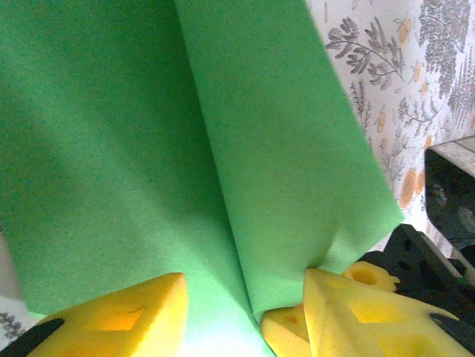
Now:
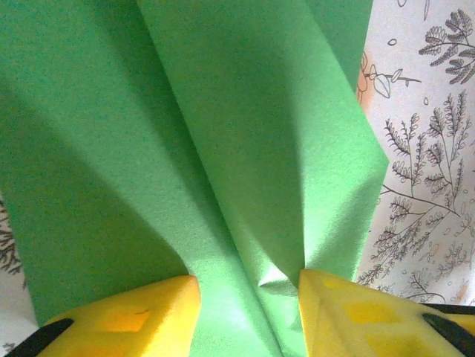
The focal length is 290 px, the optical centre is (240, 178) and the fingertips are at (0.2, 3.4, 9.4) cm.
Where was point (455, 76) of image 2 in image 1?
[353, 68]
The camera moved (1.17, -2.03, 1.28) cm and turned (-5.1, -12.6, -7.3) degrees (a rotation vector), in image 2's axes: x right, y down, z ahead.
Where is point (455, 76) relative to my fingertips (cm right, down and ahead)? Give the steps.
Same point in image 1: (353, 68)
Lens distortion: small
Without the rotation = (353, 68) rotated by (5.1, 12.6, 7.3) degrees = (460, 43)
Disparity in y = 43 - 76 = -33 px
Pixels from centre = 43 - 178 = -135 px
Depth = (focal length * move down - pixels from centre * move ahead) / disparity = (290 * (-2.03) - (-135) * 1.28) / (-33) = (-588.7 - (-172.8)) / (-33) = -415.9 / (-33) = 12.6 cm
Right of the camera: about 9.5 cm
Down from the camera: about -4.5 cm
Offset = (right, down, depth) - fingertips = (9.5, -4.5, 12.6) - (0.2, 3.4, 9.4) = (9.3, -7.9, 3.2) cm
Between the fingers? no
